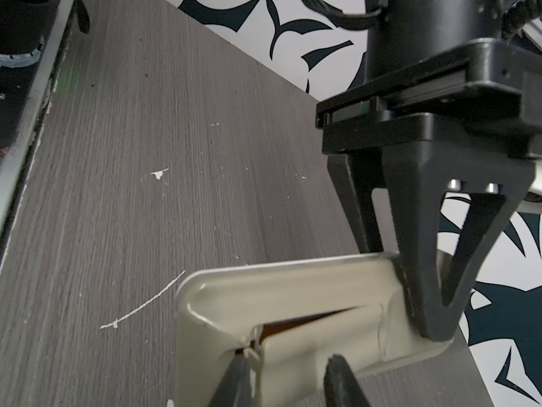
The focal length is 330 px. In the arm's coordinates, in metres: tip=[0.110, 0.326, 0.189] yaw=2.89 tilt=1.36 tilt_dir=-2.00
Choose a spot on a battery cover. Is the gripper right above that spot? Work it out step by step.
Battery cover: pixel (314, 339)
Where the gripper would land: (286, 370)
Error right in the picture ≈ 0.007 m
Error up in the picture ≈ 0.009 m
Picture right, in the arm's axes = (cos(yaw), sin(yaw)) = (cos(2.89), sin(2.89)) = (-0.969, 0.249)
Picture up, in the arm's axes = (-sin(yaw), cos(yaw)) = (-0.249, -0.969)
Move = error right × picture right + error up × picture up = 0.007 × (-0.969, 0.249) + 0.009 × (-0.249, -0.969) = (-0.009, -0.007) m
Target = tip + move = (0.110, 0.326) + (-0.009, -0.007) = (0.101, 0.319) m
Length of the move = √((-0.009)² + (-0.007)²) = 0.011 m
Lined up (within 0.02 m)? 0.011 < 0.02, so yes
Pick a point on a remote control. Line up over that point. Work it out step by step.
Remote control: pixel (300, 292)
Where the gripper would land: (286, 370)
Error right in the picture ≈ -0.003 m
Error up in the picture ≈ 0.018 m
Picture right, in the arm's axes = (cos(yaw), sin(yaw)) = (cos(2.89), sin(2.89)) = (-0.969, 0.249)
Picture up, in the arm's axes = (-sin(yaw), cos(yaw)) = (-0.249, -0.969)
Move = error right × picture right + error up × picture up = -0.003 × (-0.969, 0.249) + 0.018 × (-0.249, -0.969) = (-0.002, -0.018) m
Target = tip + move = (0.110, 0.326) + (-0.002, -0.018) = (0.108, 0.308) m
Length of the move = √((-0.002)² + (-0.018)²) = 0.018 m
Lined up already (within 0.02 m)? 0.018 < 0.02, so yes
